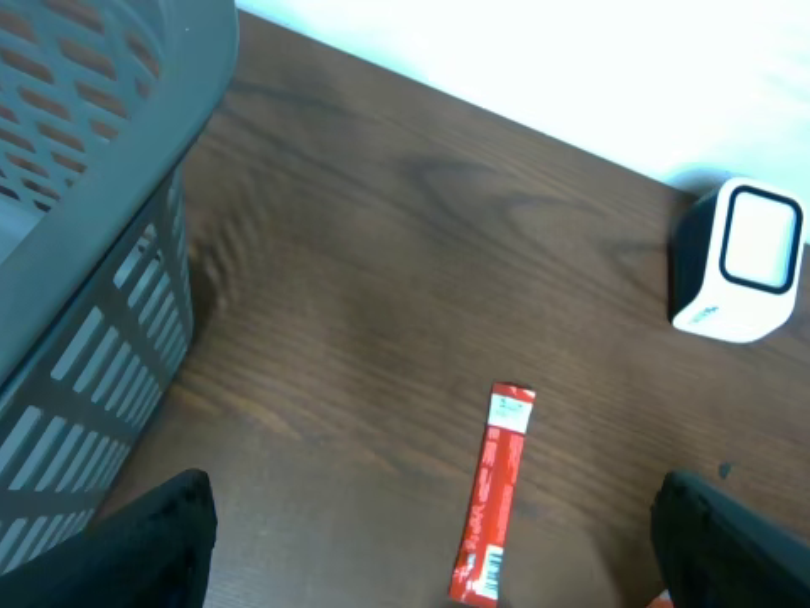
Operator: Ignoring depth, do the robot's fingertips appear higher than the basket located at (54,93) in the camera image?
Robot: Nope.
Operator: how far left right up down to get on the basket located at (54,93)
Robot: 6.8 inches left, 2.0 inches up.
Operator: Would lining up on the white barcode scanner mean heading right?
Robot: Yep.
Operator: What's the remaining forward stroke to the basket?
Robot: 7.6 inches.
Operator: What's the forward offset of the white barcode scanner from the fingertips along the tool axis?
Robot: 14.3 inches.
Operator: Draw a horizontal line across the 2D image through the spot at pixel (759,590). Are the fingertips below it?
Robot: Nope.
